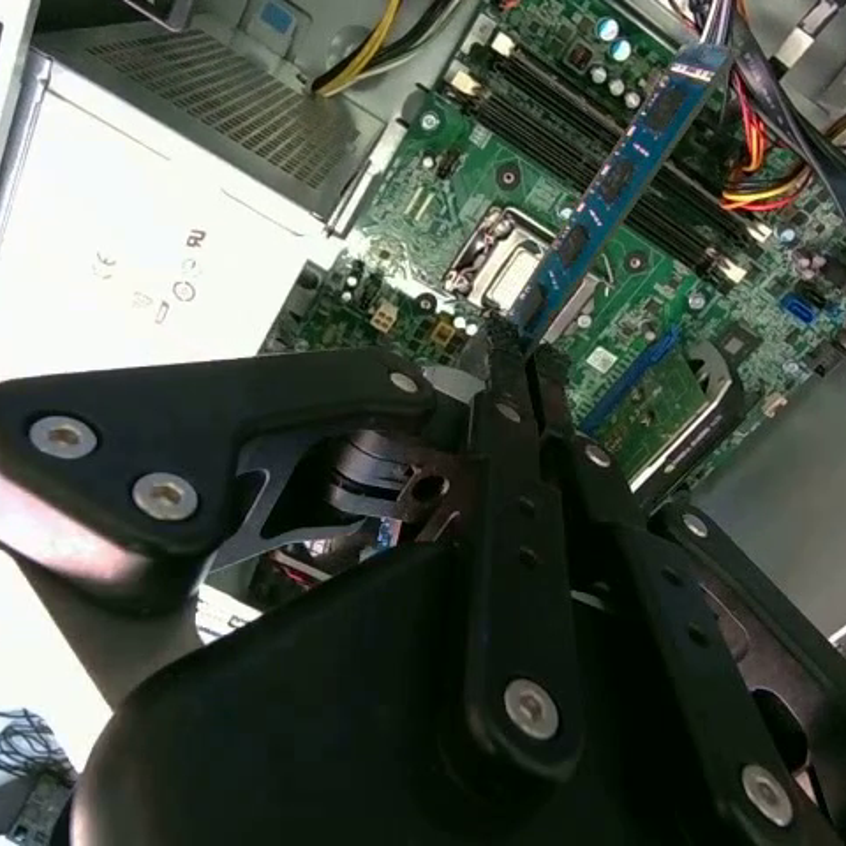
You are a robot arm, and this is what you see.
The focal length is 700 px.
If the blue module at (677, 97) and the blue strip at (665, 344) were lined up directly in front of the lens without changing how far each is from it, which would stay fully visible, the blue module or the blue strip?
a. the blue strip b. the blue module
b
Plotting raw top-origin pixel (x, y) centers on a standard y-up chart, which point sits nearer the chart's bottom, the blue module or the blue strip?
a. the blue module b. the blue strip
a
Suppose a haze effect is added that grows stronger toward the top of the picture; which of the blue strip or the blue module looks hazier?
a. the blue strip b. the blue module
b
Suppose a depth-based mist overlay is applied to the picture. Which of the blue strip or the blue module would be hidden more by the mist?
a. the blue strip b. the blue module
a
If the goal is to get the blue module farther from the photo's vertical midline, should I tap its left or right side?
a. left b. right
a
